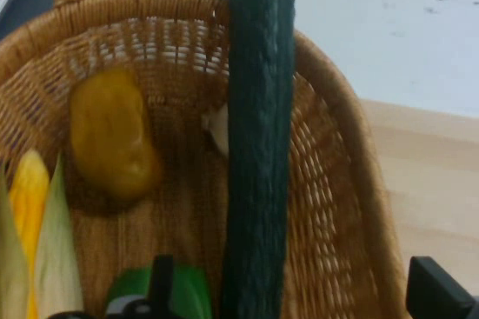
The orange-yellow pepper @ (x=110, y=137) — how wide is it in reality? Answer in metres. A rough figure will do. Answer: 0.05 metres
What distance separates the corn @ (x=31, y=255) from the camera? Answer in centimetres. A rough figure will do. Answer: 32 centimetres
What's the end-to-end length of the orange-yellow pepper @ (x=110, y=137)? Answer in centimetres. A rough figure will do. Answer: 8 centimetres
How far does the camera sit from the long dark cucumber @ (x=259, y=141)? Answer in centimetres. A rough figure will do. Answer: 29 centimetres
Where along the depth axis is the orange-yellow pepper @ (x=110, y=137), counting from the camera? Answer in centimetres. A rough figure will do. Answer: 33 centimetres
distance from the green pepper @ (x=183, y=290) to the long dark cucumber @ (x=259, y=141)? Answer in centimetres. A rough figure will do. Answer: 10 centimetres
